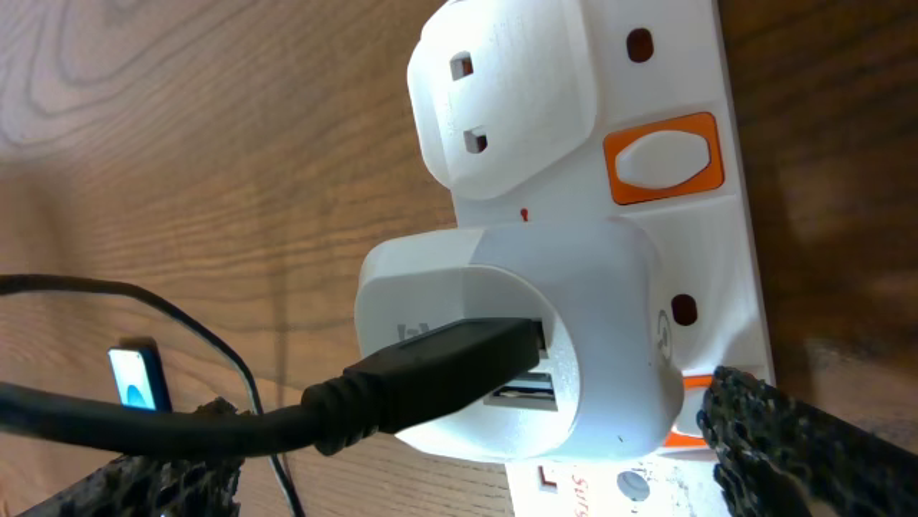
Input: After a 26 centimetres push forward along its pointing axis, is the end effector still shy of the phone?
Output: No.
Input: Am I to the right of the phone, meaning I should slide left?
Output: Yes.
